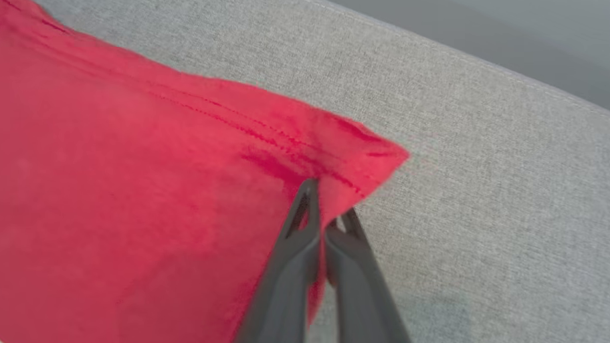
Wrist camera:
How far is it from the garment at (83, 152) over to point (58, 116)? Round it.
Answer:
I get 2 centimetres.
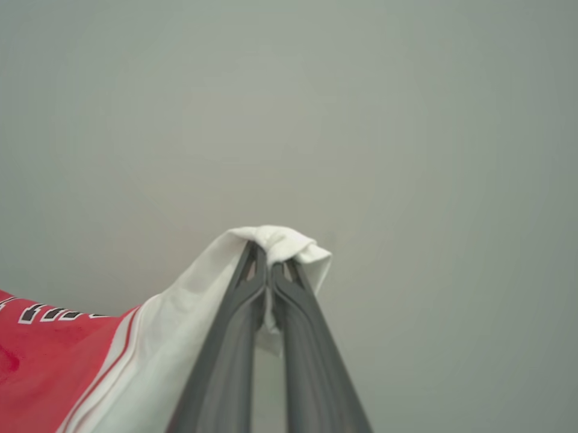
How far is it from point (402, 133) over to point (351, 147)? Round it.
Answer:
I get 6 centimetres.
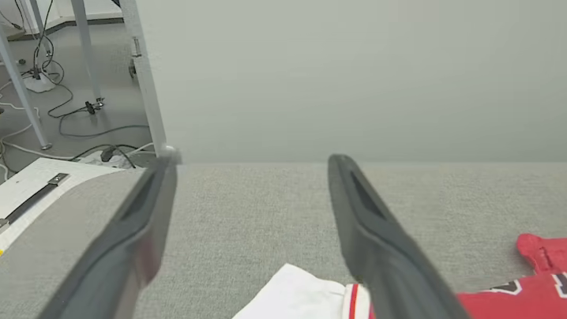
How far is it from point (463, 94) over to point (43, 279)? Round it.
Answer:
I get 60 centimetres.
